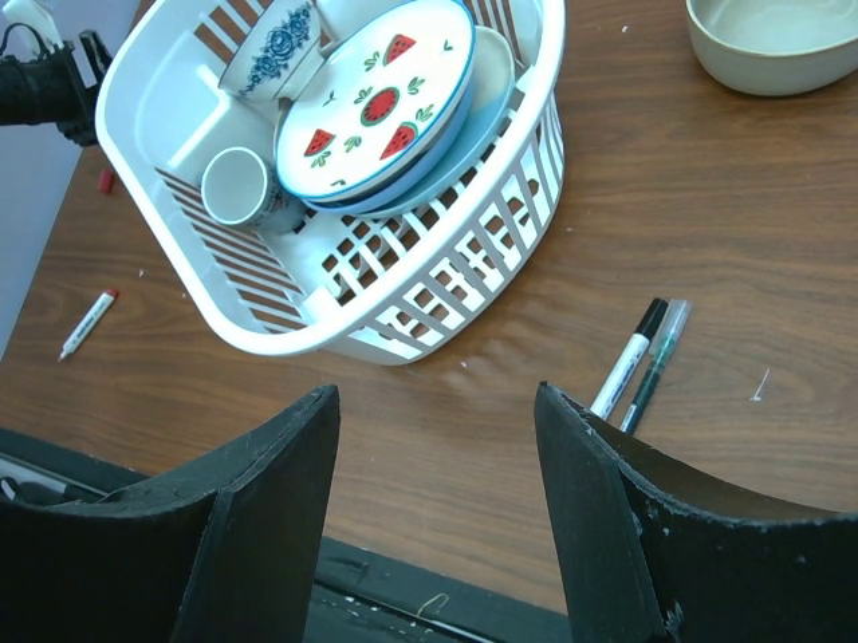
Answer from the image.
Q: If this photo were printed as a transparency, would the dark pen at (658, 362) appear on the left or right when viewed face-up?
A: right
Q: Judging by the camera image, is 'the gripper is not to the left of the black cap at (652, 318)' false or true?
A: false
